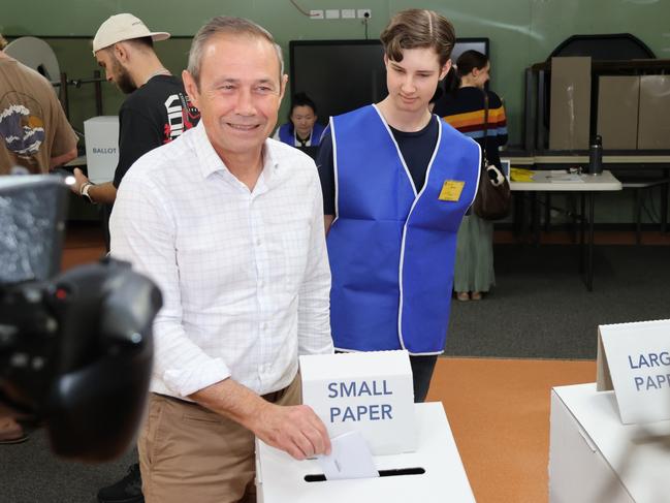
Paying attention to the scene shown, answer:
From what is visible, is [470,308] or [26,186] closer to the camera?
[26,186]

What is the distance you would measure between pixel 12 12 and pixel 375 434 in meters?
7.17

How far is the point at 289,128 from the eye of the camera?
606 cm

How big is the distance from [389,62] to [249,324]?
81 cm

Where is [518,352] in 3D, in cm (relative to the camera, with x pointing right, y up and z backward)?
(94, -52, -421)

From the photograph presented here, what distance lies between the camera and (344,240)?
2039mm

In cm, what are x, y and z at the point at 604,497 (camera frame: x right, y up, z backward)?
(15, -13, -45)

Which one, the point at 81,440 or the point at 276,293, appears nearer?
the point at 81,440

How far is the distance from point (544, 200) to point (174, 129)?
5374 mm

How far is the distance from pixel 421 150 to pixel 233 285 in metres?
0.77

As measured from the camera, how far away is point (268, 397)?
1.60 metres

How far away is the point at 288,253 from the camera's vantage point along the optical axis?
150 centimetres

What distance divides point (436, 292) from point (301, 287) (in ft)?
1.75

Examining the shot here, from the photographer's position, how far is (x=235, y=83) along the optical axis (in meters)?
1.36

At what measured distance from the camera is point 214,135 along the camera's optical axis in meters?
1.42

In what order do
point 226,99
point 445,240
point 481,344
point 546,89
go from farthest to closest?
point 546,89 > point 481,344 > point 445,240 > point 226,99

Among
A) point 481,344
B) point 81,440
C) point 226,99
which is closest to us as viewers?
point 81,440

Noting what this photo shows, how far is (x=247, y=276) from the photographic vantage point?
4.77 feet

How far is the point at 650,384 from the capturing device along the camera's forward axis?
158 cm

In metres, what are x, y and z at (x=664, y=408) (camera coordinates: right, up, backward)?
(0.62, -0.30, -1.56)

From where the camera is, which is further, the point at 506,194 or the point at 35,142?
the point at 506,194

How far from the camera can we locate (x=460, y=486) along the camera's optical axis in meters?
1.35

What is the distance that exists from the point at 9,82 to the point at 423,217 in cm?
165
